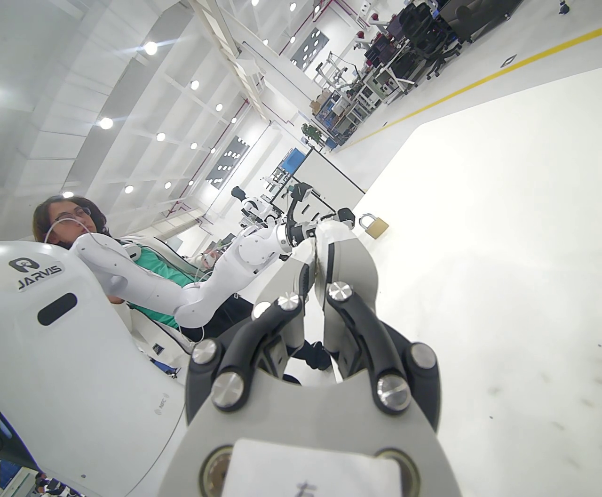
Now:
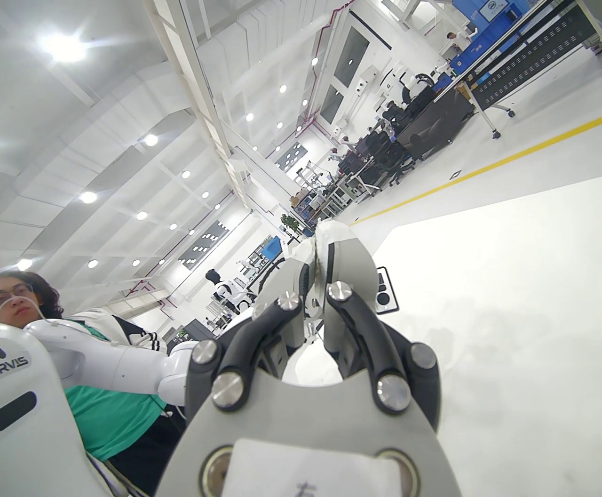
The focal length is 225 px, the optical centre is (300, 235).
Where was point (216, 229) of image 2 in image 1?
[236, 145]
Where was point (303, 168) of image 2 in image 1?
[323, 63]
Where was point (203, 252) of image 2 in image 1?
[228, 171]
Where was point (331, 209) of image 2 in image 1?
[357, 114]
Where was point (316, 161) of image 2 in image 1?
[340, 52]
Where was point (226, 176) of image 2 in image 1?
[238, 82]
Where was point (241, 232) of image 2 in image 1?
[262, 148]
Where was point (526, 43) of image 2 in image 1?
out of view
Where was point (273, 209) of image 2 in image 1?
[293, 118]
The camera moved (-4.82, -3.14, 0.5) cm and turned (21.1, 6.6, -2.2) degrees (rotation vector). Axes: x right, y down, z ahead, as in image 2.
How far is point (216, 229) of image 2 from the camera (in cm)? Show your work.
In image 1: (236, 145)
Lens distortion: small
Without the rotation = (236, 145) rotated by (-21.1, -6.6, 2.2) degrees = (215, 228)
Shift in x = 215 - 216 = -1 px, too small to triangulate
Estimated depth ≈ 662.9 cm
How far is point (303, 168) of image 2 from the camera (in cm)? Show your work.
In image 1: (323, 63)
Lens distortion: small
Without the rotation = (323, 63) rotated by (-21.1, -6.6, 2.2) degrees = (299, 170)
Shift in x = 299 - 303 = -4 px, too small to triangulate
Estimated depth ≈ 693.3 cm
